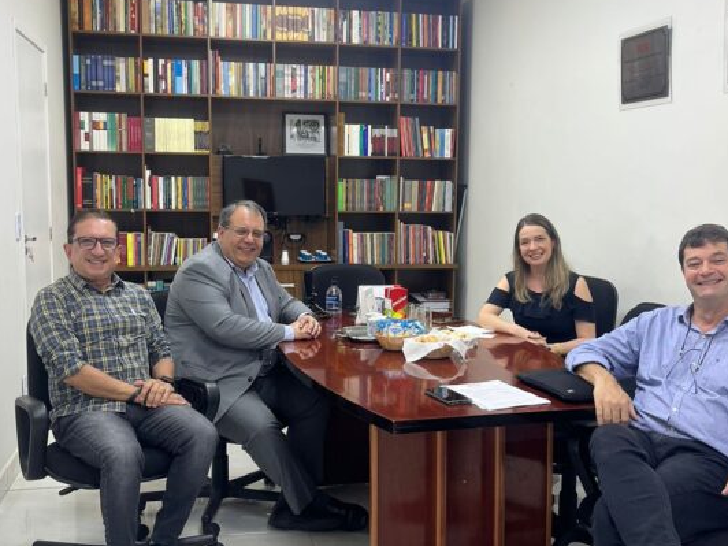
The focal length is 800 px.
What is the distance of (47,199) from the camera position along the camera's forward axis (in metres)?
4.61

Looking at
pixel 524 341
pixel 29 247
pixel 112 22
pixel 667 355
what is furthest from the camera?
pixel 112 22

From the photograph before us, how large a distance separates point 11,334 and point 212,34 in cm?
261

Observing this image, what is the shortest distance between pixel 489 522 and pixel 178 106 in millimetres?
4085

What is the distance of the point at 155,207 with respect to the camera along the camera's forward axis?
5444mm

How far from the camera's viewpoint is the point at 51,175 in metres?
4.77

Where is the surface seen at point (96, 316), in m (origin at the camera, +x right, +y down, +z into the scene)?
(-0.89, 0.15, 2.68)

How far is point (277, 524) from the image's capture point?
3110 millimetres

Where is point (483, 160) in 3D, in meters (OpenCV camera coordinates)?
(0.81, -0.76, 5.39)

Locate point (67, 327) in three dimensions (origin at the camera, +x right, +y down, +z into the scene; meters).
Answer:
(-0.95, 0.18, 2.59)

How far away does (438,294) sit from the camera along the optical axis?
593cm

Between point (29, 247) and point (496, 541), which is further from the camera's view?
point (29, 247)

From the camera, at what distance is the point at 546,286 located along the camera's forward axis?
3.42 m

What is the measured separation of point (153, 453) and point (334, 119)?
356 centimetres

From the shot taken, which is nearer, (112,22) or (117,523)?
(117,523)

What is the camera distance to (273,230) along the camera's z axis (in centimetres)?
580

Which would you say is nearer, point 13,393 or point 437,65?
point 13,393

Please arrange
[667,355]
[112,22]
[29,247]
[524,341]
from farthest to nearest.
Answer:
[112,22]
[29,247]
[524,341]
[667,355]

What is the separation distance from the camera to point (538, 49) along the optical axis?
455 cm

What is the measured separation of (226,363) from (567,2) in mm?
2650

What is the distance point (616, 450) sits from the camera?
2086 mm

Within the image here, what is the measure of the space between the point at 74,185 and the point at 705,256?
428 centimetres

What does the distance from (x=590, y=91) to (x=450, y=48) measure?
186 cm
